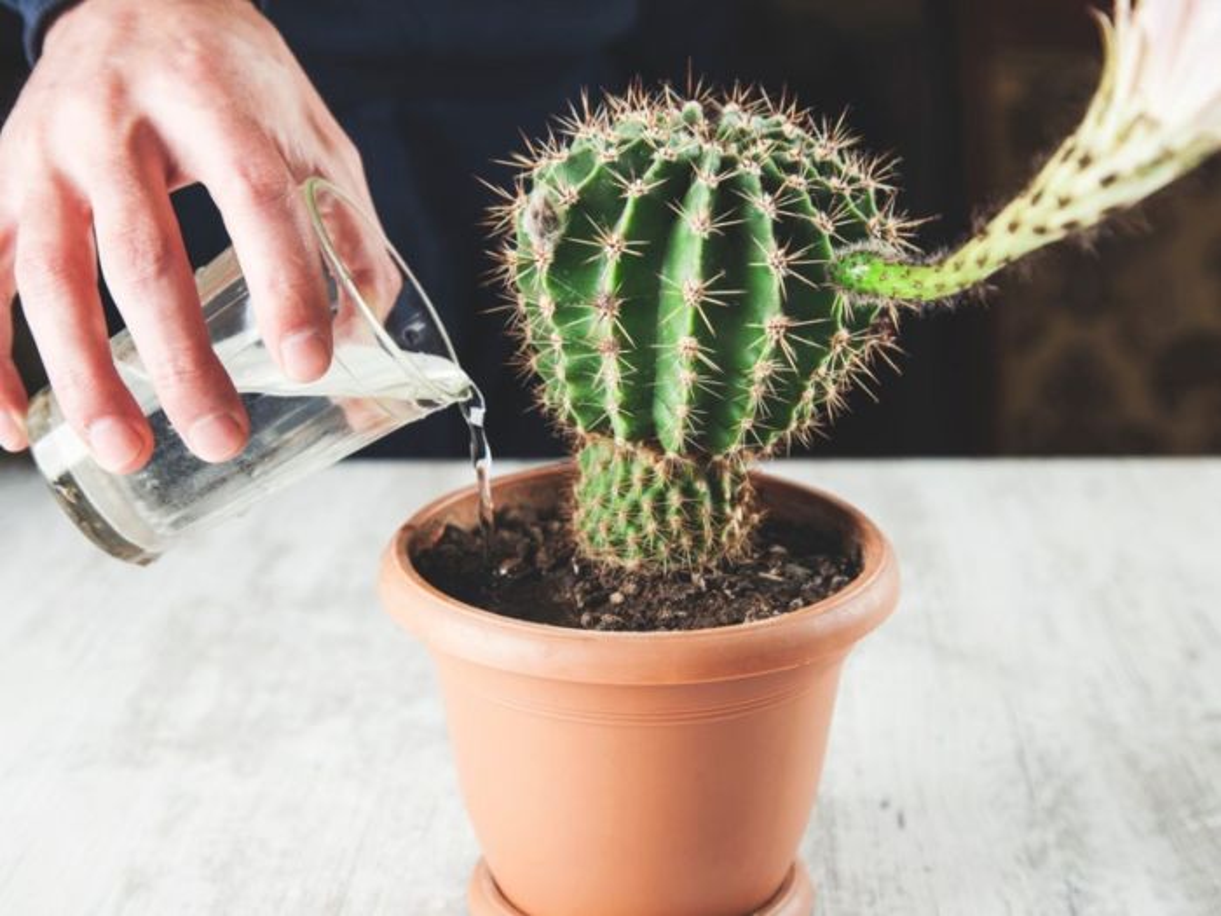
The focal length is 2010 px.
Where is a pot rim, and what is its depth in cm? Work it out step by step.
Location: (642, 648)
Opposite edges: (388, 609), (893, 606)
Size in pixels = sqrt((893 - 388)^2 + (609 - 606)^2) = 505 px
Real size: about 13.8 cm
Depth = focal length * real size / size in pixels = 2010 * 13.8 / 505 = 54.9 cm
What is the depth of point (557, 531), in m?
0.65
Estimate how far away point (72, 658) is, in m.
0.76
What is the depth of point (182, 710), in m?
0.72
